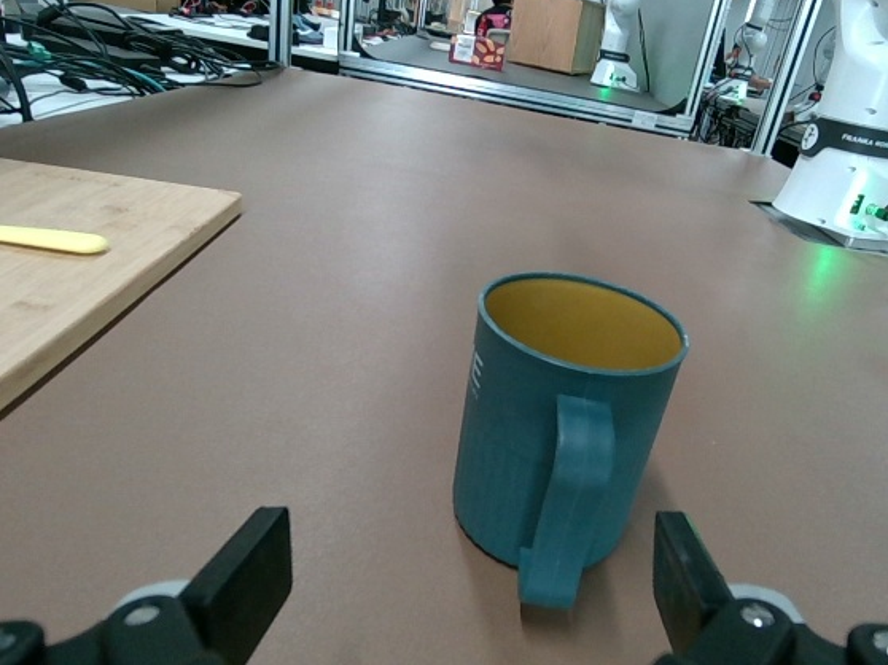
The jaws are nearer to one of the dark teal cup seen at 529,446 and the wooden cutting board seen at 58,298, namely the dark teal cup.
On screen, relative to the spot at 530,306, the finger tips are lower.
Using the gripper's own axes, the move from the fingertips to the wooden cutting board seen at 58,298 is 9.1 inches left, 1.7 inches up and 6.4 inches forward.
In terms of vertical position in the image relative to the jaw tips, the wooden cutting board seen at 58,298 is further up.
